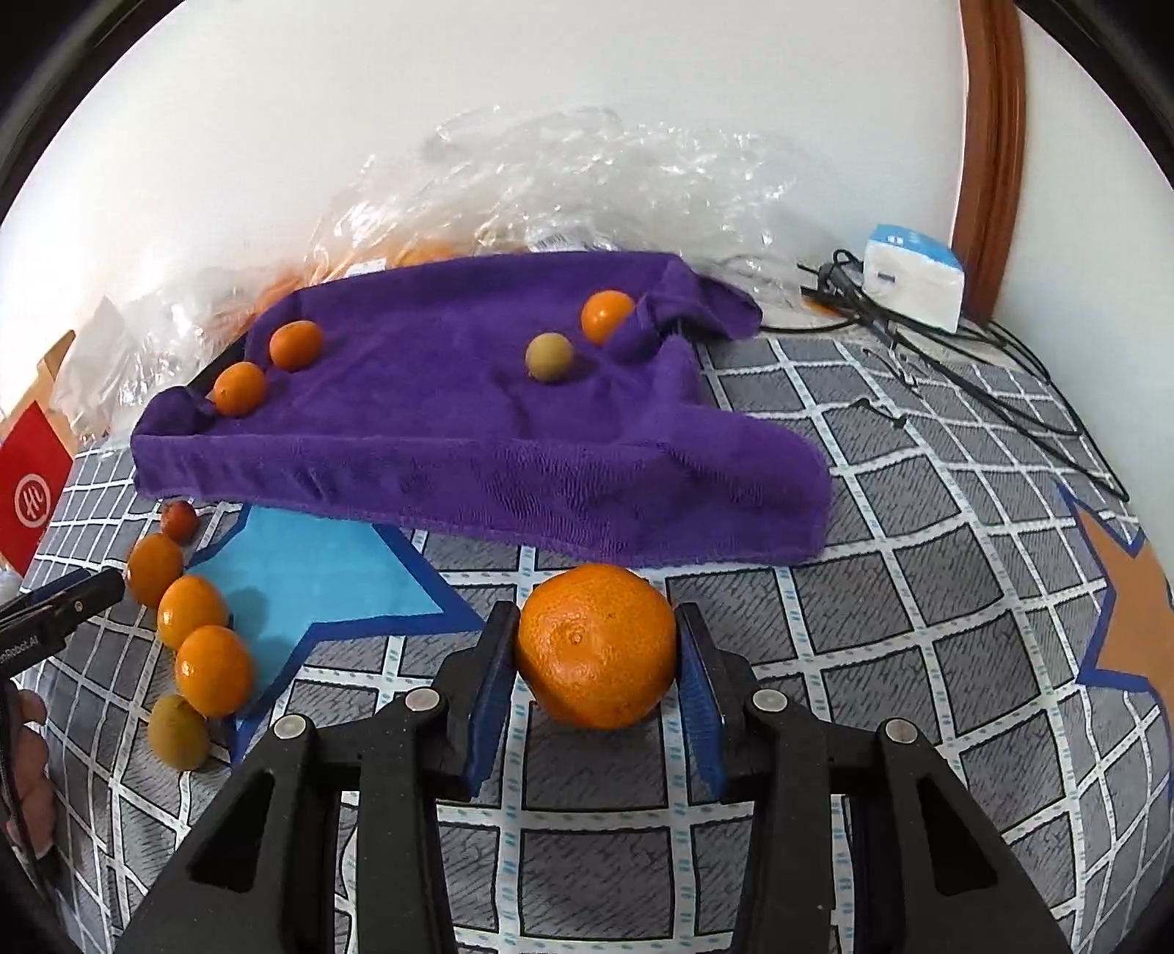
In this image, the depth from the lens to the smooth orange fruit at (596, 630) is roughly 9.6 cm.
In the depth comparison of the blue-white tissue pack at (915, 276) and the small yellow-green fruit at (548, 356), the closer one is the small yellow-green fruit.
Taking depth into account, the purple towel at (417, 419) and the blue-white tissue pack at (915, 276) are 36.6 cm apart.
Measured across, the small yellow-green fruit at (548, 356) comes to 2.3 cm.
